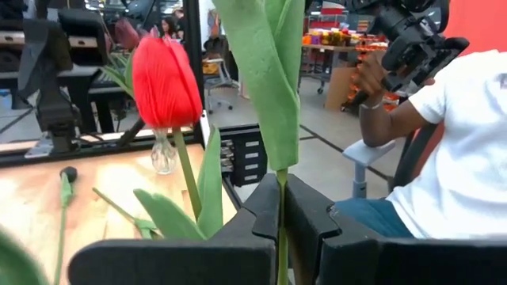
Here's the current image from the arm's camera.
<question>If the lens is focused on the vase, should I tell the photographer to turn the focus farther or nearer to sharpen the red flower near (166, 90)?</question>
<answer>nearer</answer>
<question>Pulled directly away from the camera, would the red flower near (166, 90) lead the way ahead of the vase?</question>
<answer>no</answer>
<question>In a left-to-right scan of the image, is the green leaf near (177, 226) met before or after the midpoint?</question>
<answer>before</answer>
